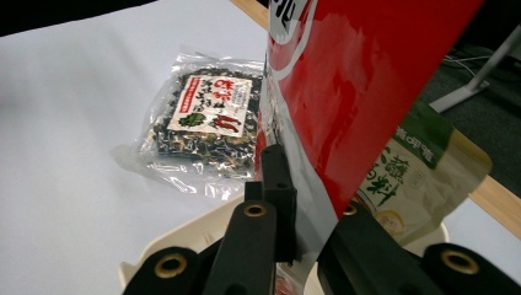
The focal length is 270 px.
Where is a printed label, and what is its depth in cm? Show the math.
Pixel: (214, 98)
Opposite edges: (179, 101), (246, 108)
Apparent span = √((246 − 179)² + (108 − 101)²) = 67 px
Real span ≈ 9.8 cm
Distance = focal length × real span ÷ apparent span = 270 × 9.8 ÷ 67 = 39.5 cm
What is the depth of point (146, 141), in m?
0.351
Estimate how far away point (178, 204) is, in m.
0.315
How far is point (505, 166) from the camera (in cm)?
118.2
